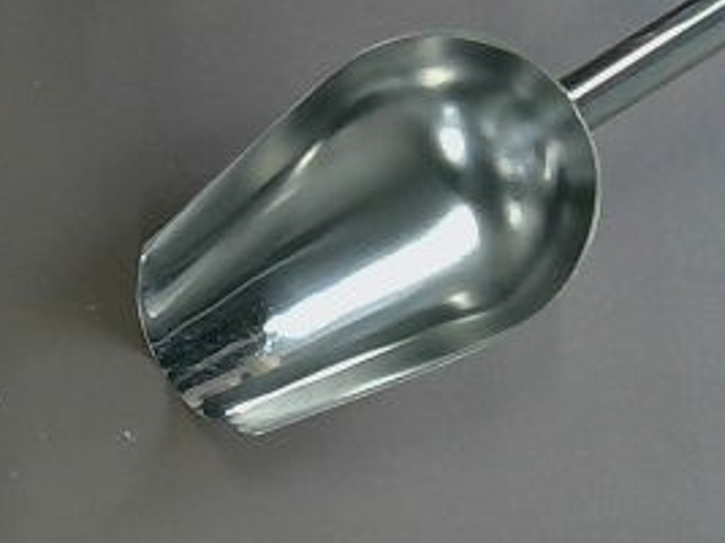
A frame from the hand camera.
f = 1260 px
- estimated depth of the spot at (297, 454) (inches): 16.0
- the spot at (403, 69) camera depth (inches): 15.6
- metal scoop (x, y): (381, 261)
